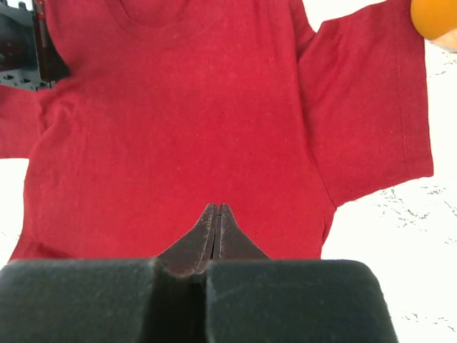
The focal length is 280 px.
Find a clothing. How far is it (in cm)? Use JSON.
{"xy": [197, 103], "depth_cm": 36.4}
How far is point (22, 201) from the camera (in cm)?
49.1
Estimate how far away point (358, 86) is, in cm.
30.6
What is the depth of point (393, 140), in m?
0.30
